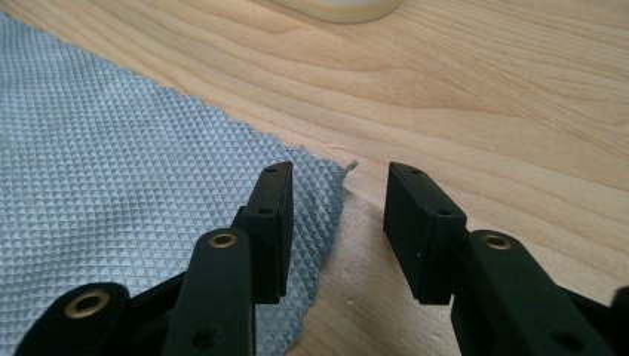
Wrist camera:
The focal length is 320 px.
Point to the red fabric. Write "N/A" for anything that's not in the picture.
N/A
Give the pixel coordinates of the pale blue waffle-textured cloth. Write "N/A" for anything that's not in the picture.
[112, 162]
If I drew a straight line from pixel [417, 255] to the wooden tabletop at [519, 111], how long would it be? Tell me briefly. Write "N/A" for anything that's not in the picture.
The distance separating pixel [417, 255] and the wooden tabletop at [519, 111] is roughly 3.9 inches.
